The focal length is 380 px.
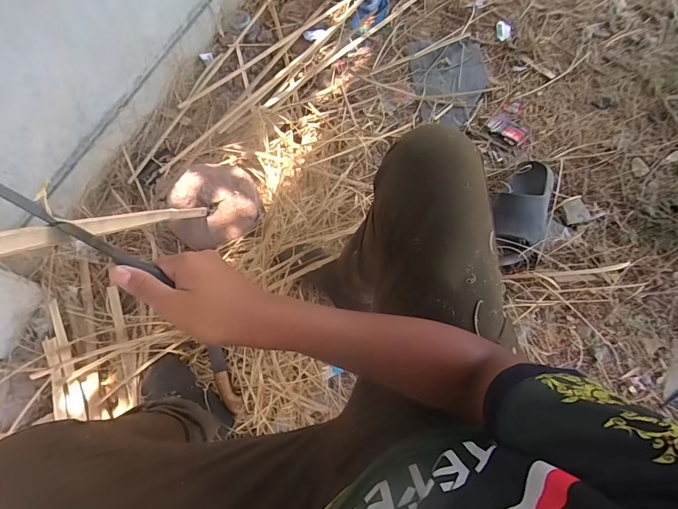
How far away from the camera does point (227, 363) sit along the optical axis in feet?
2.61

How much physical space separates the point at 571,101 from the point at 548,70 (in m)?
0.11

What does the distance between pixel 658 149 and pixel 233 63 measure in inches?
42.96

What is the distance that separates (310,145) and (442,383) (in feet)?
2.57

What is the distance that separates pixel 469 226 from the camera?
16.58 inches

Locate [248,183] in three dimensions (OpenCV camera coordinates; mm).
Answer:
(-209, -165, 872)

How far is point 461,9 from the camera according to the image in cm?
107.9

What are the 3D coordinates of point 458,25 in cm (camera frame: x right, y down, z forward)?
(33.5, -64.3, 105.9)

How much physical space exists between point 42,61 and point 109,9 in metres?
0.20

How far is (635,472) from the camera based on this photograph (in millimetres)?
191

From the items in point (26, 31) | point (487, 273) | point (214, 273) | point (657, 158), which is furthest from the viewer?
point (657, 158)

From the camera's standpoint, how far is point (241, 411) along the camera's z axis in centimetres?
76.5

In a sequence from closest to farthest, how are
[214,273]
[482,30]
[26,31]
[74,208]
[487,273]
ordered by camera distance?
[214,273]
[487,273]
[26,31]
[74,208]
[482,30]

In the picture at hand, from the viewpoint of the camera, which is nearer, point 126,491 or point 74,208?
point 126,491

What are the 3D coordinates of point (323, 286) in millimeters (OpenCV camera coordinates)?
(-35, 71, 837)

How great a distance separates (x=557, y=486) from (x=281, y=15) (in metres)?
1.30

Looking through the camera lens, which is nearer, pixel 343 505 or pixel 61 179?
pixel 343 505

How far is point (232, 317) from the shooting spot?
1.087 feet

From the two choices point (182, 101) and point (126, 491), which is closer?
point (126, 491)

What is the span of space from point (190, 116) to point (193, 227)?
1.239 ft

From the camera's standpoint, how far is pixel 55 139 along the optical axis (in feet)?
2.77

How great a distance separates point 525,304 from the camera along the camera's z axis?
30.29 inches

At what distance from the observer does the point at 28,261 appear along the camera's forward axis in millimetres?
886
